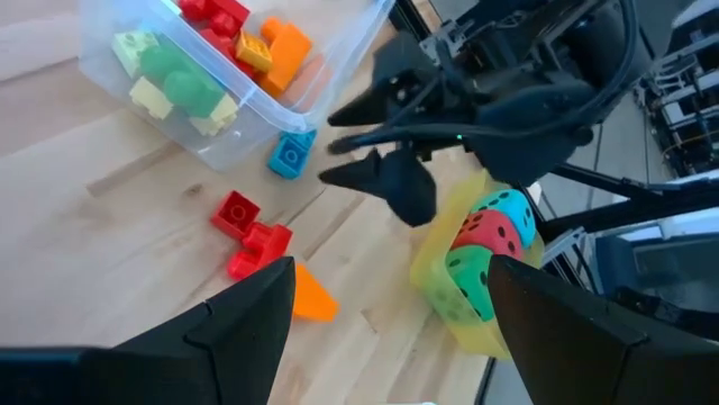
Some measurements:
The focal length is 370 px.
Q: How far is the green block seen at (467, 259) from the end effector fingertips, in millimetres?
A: 396 mm
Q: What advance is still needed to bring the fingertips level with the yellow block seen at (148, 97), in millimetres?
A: 209 mm
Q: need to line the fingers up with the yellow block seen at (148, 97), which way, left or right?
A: left
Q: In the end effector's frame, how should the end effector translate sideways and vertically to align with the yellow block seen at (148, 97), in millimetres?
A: left: 185 mm, then up: 38 mm
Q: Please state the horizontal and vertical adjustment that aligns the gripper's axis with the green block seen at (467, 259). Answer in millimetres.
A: right: 127 mm, then down: 174 mm
